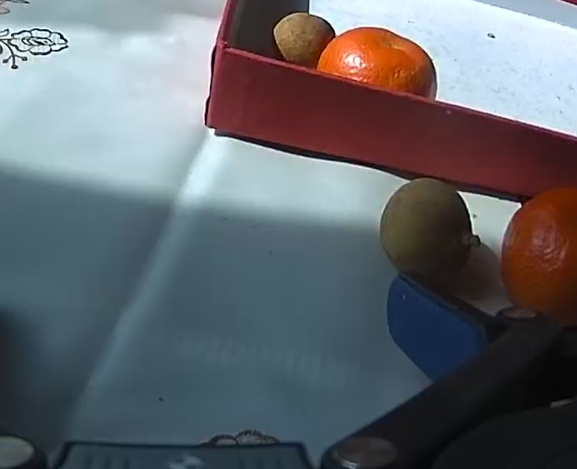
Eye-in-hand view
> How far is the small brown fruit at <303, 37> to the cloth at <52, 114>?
10.4cm
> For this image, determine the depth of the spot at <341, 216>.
20.7cm
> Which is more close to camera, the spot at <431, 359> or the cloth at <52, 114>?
The spot at <431, 359>
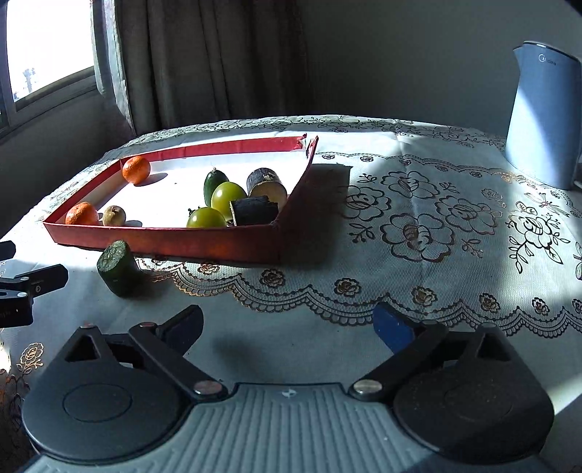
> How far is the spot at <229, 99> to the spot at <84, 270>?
87.6cm
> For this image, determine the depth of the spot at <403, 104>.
102.2cm
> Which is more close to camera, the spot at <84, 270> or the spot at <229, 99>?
The spot at <84, 270>
